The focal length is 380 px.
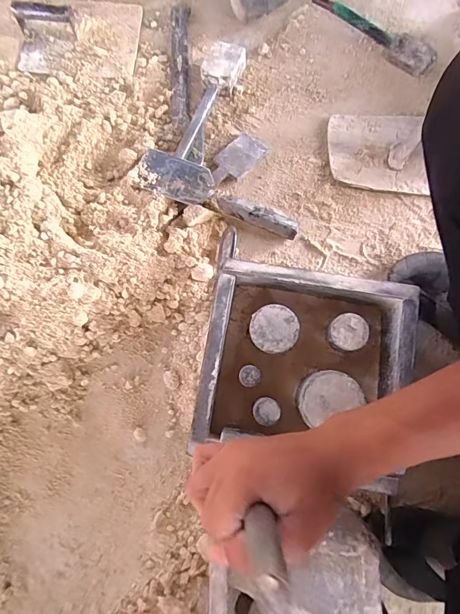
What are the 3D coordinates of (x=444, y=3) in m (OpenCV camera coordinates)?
(0.374, -0.530, 0.658)

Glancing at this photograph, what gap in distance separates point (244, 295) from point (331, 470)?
293 mm

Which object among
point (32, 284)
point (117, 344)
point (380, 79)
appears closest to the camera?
point (32, 284)

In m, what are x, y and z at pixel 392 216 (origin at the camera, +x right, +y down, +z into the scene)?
(0.259, -0.145, 0.611)

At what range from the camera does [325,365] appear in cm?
50.9

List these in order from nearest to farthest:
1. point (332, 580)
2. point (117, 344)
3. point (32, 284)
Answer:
point (332, 580) < point (32, 284) < point (117, 344)

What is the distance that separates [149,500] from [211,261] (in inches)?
14.22

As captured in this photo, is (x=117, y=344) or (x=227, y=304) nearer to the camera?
(x=227, y=304)

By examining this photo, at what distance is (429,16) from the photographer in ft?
2.179

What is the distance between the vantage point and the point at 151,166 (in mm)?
583

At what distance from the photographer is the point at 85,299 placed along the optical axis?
1.773 ft

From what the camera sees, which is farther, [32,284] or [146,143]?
[146,143]

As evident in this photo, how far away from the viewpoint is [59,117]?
0.602 metres

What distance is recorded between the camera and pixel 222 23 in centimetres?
68.0

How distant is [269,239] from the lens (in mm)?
606

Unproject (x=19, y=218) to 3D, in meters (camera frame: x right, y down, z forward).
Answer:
(-0.299, -0.126, 0.530)

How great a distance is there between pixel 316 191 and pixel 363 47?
28.3 cm

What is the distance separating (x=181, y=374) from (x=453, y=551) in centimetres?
40.2

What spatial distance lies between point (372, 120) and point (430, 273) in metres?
0.274

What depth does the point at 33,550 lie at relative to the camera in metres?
0.535

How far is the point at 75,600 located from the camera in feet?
1.728

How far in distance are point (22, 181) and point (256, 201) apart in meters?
0.352

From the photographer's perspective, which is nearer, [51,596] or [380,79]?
[51,596]
